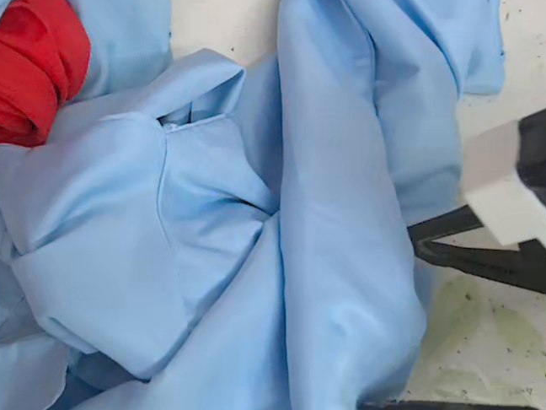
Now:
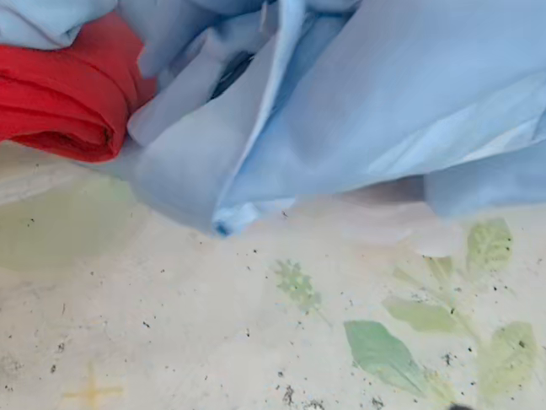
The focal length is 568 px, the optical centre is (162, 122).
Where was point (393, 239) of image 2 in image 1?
hidden
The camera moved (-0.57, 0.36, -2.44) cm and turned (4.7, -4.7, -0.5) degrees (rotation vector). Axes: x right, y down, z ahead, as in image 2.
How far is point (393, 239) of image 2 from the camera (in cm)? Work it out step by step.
Same point in image 1: hidden, so can't triangulate
Depth ≈ 38.4 cm
